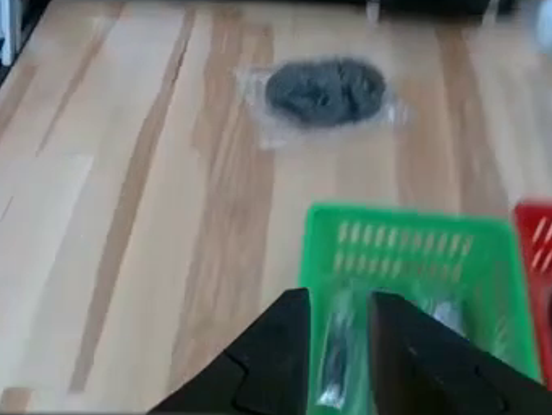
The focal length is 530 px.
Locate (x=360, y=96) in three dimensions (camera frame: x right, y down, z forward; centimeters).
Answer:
(6.8, -8.9, 42.4)

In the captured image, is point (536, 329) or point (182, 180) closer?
point (536, 329)

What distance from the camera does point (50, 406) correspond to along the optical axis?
0.932ft

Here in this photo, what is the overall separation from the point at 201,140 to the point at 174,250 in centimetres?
9.9

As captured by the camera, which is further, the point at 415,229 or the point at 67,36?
the point at 67,36

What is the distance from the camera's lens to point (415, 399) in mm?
76

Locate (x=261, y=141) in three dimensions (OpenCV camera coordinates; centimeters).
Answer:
(-1.1, -4.9, 40.1)

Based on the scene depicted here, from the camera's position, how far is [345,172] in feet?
1.258

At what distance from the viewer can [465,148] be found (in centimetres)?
39.8

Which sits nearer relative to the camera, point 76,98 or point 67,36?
point 76,98

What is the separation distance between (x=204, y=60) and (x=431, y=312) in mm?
288

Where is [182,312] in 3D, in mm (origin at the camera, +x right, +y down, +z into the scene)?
(-56, 63, 318)

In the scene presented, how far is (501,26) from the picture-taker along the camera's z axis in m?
0.493

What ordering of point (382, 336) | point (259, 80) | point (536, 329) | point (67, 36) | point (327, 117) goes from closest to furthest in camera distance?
point (382, 336) → point (536, 329) → point (327, 117) → point (259, 80) → point (67, 36)

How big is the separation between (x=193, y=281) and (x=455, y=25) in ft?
1.150

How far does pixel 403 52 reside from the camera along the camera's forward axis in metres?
0.468

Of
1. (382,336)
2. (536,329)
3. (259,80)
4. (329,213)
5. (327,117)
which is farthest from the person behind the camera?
(259,80)

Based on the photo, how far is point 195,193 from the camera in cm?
37.2

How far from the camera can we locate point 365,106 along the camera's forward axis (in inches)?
16.45

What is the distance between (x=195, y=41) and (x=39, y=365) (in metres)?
0.304

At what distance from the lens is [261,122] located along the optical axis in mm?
414

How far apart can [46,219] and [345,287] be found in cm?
20.6

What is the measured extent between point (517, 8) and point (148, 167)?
0.380 metres
